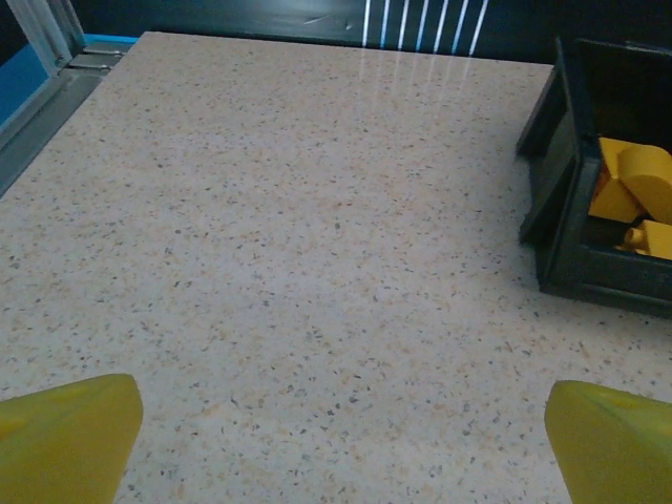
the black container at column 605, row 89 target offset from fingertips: Right 0.181 meters, up 0.045 meters, forward 0.237 meters.
